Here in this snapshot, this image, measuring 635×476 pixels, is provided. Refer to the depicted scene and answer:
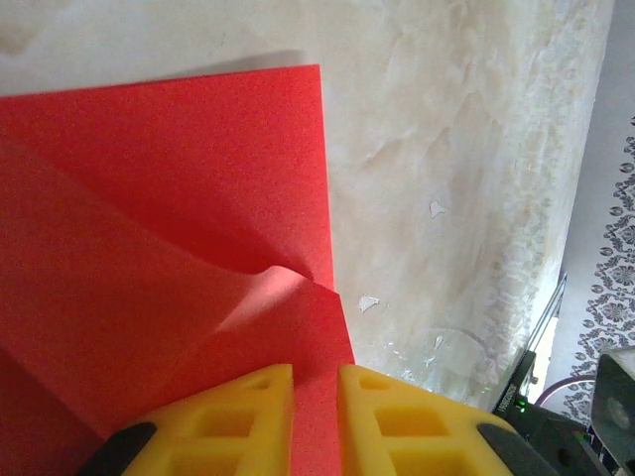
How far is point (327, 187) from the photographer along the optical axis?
9.8 centimetres

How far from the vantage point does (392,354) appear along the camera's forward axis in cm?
15.0

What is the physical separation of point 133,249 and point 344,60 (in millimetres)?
66

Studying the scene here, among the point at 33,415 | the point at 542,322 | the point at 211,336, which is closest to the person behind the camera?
the point at 33,415

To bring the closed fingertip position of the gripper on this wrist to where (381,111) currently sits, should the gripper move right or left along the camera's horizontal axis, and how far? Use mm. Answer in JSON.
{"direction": "right", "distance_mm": 19}

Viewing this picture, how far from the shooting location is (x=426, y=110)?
13.0cm

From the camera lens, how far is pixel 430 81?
0.421ft

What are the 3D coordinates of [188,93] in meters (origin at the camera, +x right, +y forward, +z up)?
(-0.020, 0.064, 0.024)

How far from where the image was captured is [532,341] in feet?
1.483

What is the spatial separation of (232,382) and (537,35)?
0.242m

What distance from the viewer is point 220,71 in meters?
0.068

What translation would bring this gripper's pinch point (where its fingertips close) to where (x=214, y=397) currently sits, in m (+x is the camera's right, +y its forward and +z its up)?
(-0.019, -0.020, 0.005)

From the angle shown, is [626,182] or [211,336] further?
[626,182]

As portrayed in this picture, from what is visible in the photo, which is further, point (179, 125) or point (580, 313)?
point (580, 313)

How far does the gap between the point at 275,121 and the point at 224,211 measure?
21 mm

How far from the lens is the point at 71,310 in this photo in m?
0.056

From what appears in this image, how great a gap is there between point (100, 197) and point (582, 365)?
0.748 meters

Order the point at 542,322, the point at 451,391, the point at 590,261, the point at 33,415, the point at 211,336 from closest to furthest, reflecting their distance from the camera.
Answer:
the point at 33,415, the point at 211,336, the point at 451,391, the point at 542,322, the point at 590,261

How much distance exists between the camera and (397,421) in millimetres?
73

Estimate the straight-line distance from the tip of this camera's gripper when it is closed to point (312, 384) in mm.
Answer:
8

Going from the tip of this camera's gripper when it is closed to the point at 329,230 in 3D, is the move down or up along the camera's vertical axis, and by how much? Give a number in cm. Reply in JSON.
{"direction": "up", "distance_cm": 3.7}

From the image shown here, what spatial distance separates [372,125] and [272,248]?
0.048m

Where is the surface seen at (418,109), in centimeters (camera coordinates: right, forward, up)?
(3.5, 12.6, 4.3)

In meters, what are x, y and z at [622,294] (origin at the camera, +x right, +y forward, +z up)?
(0.446, 0.552, -0.075)

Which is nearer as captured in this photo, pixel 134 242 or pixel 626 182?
pixel 134 242

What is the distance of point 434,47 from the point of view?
126 mm
